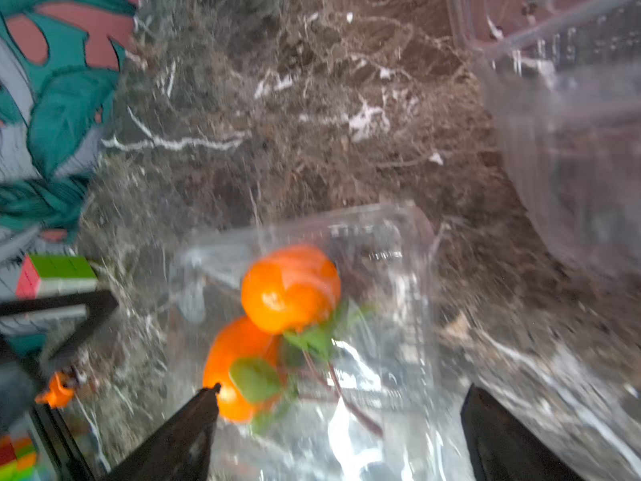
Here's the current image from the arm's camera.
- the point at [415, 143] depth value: 0.185 m
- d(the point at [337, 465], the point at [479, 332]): 0.135 m
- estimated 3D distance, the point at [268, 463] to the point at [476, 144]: 0.273 m
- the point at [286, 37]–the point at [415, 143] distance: 0.162 m
